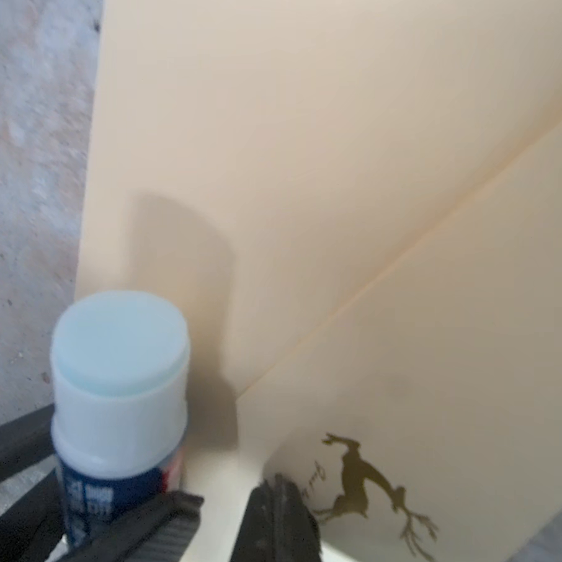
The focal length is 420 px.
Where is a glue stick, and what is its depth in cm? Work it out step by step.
Location: (120, 337)
Opposite edges: (52, 419), (186, 418)
Size in the image = sqrt((186 - 52)^2 + (419 - 418)^2) = 134 px
True size: about 2.3 cm
Depth = focal length * true size / size in the image = 420 * 2.3 / 134 = 7.2 cm
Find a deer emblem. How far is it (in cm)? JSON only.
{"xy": [360, 471], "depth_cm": 8.5}
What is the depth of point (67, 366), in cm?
6.7
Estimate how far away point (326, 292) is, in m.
0.077
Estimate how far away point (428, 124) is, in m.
0.062
